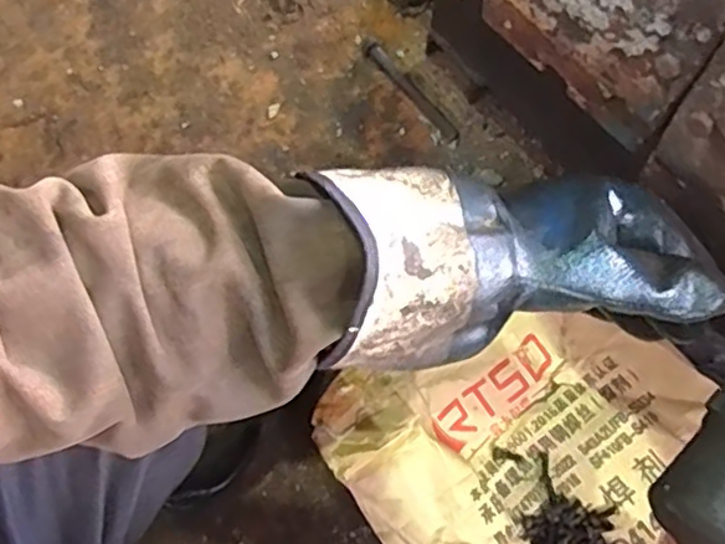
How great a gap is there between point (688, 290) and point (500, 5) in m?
0.241

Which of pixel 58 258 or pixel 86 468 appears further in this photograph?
pixel 86 468

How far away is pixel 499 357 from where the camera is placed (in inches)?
31.87

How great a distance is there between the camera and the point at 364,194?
0.327m

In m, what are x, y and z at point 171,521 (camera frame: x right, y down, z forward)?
(-0.209, 0.273, 0.798)

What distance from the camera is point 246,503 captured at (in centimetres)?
80.8

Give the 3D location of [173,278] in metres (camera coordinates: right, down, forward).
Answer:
(-0.083, 0.003, 0.320)

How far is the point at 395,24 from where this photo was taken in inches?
40.00

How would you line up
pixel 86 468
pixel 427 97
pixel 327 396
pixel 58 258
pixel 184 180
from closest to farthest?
pixel 58 258
pixel 184 180
pixel 86 468
pixel 327 396
pixel 427 97

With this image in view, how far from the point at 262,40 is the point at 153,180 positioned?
2.296 ft

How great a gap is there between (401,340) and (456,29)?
2.123 ft

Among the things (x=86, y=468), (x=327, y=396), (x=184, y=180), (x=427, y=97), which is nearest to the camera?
(x=184, y=180)

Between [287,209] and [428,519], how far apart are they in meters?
0.513

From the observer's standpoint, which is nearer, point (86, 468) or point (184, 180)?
point (184, 180)

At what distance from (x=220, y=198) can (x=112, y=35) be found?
0.752 meters

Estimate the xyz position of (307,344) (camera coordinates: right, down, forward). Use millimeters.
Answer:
(-25, 32, 325)

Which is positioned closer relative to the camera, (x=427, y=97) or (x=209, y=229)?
(x=209, y=229)

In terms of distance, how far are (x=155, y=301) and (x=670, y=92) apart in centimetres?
30.0

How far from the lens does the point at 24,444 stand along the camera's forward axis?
34.0 cm

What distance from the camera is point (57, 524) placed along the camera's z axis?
0.419m

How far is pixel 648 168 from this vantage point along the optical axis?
46.4 cm

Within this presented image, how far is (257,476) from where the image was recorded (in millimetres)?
817

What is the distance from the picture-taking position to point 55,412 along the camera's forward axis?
304 millimetres
